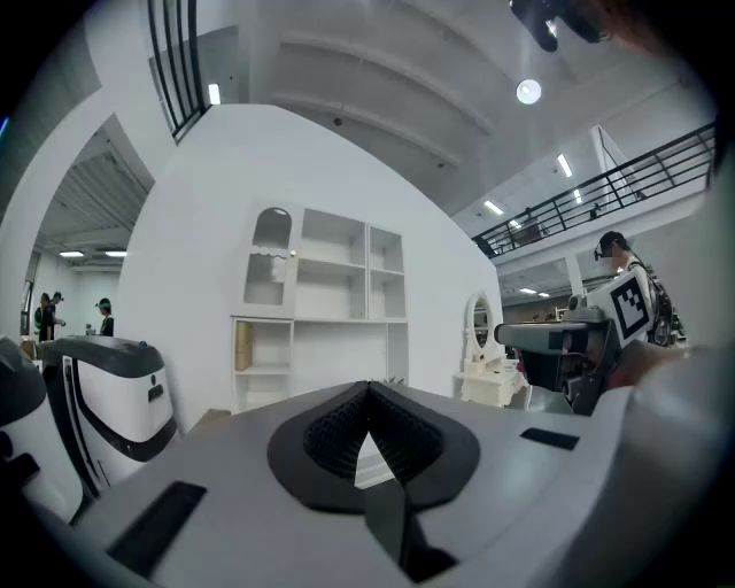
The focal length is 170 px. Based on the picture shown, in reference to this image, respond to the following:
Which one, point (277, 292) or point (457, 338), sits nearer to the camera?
point (277, 292)

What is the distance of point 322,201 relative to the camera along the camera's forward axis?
129.9cm

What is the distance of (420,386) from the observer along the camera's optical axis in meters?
1.32

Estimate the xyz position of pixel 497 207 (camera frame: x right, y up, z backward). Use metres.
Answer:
(4.328, 2.969, -4.644)

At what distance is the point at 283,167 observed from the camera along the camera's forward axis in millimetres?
1214

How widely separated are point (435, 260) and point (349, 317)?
1085 millimetres

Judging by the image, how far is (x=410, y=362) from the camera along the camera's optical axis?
107.0 cm

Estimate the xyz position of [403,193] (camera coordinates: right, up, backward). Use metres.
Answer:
(0.385, 1.124, -1.721)

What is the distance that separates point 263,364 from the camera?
2.741ft

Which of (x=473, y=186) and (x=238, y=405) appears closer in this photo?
(x=238, y=405)

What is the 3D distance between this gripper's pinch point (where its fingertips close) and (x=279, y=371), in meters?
0.81

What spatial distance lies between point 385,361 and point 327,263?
83.6 cm

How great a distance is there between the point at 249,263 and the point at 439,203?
5801 mm

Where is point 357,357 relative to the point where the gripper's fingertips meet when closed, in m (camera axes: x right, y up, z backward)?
(-0.084, -0.387, -1.077)

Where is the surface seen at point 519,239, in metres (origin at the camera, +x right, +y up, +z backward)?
(4.114, 1.537, -3.719)

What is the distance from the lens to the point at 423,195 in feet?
6.11

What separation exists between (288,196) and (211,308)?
38.69 inches

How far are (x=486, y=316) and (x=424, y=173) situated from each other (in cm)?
452.7

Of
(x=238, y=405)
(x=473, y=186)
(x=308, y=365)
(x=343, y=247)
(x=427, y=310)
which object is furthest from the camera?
(x=473, y=186)

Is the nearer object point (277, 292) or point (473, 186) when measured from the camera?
point (277, 292)

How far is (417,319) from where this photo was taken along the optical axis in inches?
56.17

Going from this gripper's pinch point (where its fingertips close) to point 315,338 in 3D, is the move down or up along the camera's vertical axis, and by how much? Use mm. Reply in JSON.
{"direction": "down", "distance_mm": 225}

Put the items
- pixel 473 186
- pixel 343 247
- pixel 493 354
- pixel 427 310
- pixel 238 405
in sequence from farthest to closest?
pixel 473 186 > pixel 493 354 > pixel 427 310 > pixel 343 247 > pixel 238 405

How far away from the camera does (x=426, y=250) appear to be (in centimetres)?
165.2

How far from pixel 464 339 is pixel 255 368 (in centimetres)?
182.9

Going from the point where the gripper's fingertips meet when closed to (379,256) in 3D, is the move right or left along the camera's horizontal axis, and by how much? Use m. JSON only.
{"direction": "right", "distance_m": 0.082}

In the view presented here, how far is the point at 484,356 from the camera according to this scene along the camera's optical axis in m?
1.60
